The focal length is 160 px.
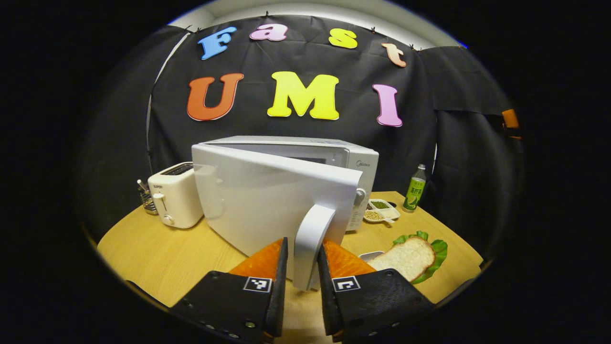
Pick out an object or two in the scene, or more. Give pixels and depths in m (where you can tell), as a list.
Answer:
- microwave (296, 191): 0.143 m
- worktop (157, 258)
- sandwich (410, 258)

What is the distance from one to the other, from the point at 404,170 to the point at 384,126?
1.042 feet

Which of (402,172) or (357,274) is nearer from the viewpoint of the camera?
(357,274)

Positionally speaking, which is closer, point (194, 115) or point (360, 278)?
point (360, 278)

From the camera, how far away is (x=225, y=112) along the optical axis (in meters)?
0.614

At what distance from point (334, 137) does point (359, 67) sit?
538 millimetres

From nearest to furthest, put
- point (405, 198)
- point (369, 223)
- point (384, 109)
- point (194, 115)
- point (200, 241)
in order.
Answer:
1. point (200, 241)
2. point (369, 223)
3. point (405, 198)
4. point (194, 115)
5. point (384, 109)

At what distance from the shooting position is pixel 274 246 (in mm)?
121

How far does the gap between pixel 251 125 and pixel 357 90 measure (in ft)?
1.982

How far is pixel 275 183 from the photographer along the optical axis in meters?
0.152

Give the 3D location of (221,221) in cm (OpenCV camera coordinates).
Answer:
(-16.5, 10.8, 25.8)

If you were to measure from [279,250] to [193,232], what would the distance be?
0.353 m

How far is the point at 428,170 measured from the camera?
716mm

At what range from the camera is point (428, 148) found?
735 mm

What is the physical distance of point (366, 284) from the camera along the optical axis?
0.191ft

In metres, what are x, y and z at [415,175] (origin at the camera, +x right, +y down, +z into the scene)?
(0.411, 0.004, 0.458)

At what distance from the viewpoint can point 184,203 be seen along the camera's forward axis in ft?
0.955

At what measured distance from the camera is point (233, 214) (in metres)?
0.216
